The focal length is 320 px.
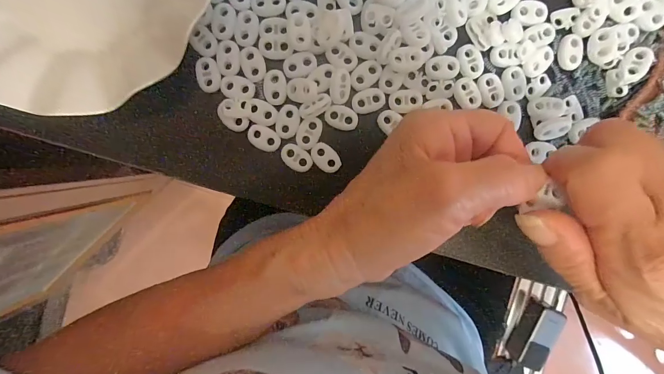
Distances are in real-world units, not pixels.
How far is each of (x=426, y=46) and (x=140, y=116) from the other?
190mm

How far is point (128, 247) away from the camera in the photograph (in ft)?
3.340

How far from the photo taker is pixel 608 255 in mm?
132

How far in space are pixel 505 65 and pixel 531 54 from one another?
0.016 m

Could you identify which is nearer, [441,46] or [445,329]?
[441,46]

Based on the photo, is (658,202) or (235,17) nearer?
(658,202)

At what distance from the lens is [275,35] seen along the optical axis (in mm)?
209

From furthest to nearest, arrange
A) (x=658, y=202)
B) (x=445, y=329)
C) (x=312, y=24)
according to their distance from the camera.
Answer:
(x=445, y=329), (x=312, y=24), (x=658, y=202)

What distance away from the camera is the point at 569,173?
0.463 feet

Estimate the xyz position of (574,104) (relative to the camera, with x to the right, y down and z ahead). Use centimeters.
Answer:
(16.5, -5.6, 21.8)

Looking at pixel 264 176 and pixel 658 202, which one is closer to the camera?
pixel 658 202

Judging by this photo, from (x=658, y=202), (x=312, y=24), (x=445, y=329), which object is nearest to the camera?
(x=658, y=202)

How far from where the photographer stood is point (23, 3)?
21.3 cm

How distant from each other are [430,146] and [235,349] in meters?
0.156

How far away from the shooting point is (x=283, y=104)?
0.700 feet

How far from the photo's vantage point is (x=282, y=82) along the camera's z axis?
21.2 centimetres

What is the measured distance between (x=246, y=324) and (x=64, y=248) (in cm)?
80.5

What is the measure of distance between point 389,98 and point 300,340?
169mm

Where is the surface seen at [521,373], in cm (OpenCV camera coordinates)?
(41.3, 40.7, 69.8)

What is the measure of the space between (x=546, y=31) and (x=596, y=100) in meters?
0.058

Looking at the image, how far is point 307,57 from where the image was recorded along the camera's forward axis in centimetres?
21.1

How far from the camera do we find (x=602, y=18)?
0.685ft

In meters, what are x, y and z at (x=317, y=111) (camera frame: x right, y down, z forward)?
(-0.009, -0.050, 0.212)
